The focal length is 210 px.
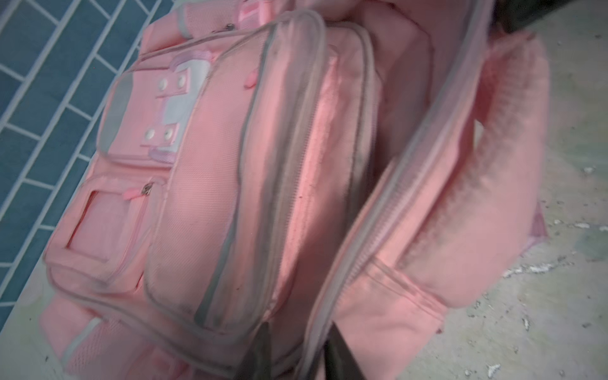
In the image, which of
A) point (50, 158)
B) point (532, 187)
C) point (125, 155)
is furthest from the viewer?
point (50, 158)

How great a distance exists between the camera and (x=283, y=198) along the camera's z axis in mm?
121

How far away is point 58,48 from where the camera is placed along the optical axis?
0.323 metres

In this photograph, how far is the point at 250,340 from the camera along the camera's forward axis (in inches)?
4.90

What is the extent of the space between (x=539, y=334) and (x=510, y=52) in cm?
16.9

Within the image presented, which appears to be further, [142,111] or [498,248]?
[142,111]

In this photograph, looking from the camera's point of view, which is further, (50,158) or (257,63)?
(50,158)

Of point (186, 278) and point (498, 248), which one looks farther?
point (186, 278)

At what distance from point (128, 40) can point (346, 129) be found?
1.622 ft

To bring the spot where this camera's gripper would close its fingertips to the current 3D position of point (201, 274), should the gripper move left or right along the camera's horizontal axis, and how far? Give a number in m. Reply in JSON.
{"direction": "left", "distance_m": 0.068}

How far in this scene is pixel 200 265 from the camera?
15.9 cm

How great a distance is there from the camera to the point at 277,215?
0.400 ft

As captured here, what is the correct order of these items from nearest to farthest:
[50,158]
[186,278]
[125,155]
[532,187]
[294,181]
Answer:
[532,187], [294,181], [186,278], [125,155], [50,158]

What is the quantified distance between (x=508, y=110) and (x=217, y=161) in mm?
170

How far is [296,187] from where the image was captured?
4.77 inches

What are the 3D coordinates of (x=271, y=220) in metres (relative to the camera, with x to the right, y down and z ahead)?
(-0.014, 0.007, 0.124)

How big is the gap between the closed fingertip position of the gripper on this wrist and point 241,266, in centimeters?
5.8

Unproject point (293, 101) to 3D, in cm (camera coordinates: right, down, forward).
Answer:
(-0.2, -6.0, 13.0)

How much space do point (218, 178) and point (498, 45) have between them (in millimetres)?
169

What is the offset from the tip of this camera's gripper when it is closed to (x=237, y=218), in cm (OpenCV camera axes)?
(-3.9, -4.3, 5.2)

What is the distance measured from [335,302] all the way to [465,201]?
5.9cm

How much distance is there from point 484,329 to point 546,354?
0.110 feet

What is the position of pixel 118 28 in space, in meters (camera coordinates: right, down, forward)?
(-0.311, -0.296, 0.376)

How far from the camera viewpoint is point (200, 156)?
0.178m

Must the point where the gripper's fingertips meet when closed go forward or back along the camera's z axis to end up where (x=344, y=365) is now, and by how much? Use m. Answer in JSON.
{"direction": "back", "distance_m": 0.027}

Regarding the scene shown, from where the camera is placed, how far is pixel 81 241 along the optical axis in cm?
23.5

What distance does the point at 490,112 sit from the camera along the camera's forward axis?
0.087 m
